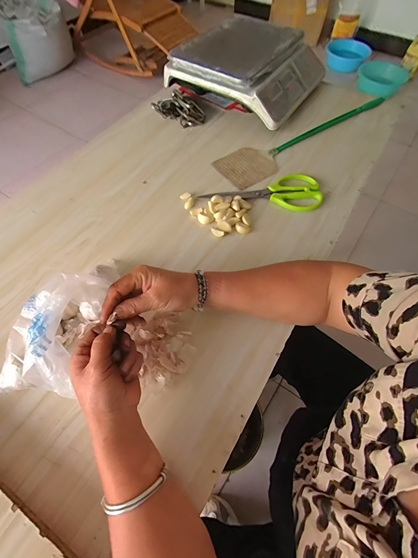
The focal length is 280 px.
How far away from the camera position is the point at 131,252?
495 millimetres

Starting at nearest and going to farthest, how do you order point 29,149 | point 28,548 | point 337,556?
point 337,556 < point 28,548 < point 29,149

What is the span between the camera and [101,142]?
668 mm

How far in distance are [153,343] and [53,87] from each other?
2423 millimetres

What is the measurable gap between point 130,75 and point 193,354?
2.44 metres

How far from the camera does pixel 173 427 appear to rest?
35.8 cm

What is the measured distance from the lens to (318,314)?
39.7 cm

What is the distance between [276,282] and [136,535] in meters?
0.31

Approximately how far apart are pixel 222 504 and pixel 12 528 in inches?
29.49

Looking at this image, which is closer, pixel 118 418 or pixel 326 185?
pixel 118 418

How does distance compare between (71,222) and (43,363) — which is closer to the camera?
(43,363)

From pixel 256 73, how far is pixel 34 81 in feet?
7.24

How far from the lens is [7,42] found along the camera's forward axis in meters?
1.88

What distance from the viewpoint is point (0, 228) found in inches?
20.38

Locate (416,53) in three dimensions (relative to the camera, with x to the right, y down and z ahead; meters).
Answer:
(1.502, -1.632, 1.996)

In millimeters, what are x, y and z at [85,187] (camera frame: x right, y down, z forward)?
(-257, -189, 573)

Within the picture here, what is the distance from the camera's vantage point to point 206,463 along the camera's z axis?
34.1 centimetres

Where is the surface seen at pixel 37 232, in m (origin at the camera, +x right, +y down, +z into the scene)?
(-0.323, -0.088, 0.521)

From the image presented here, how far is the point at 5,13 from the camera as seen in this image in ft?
5.93

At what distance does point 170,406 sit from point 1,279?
0.36 meters

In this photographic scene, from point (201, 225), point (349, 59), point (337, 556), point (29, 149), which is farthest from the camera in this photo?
point (349, 59)

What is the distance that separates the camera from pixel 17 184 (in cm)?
156.7

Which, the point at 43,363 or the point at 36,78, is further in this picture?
the point at 36,78
